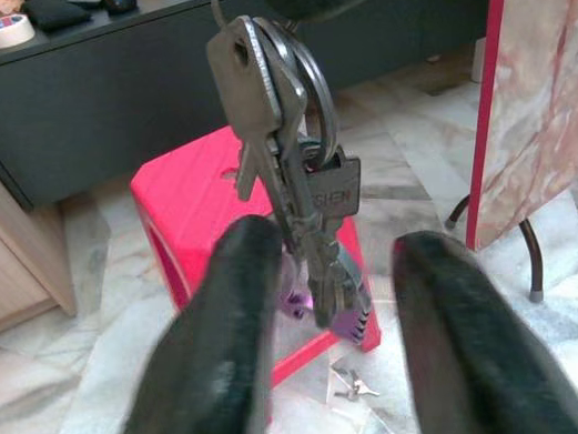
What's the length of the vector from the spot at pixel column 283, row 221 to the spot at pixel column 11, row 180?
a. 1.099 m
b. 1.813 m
a
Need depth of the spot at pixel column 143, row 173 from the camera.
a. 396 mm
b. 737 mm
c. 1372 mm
b
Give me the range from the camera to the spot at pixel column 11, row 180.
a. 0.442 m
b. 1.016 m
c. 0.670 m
b
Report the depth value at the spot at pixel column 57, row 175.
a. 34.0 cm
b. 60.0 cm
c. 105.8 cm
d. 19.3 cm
c
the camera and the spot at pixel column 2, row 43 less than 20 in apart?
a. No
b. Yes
a
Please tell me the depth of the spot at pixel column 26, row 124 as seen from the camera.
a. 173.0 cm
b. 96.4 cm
b
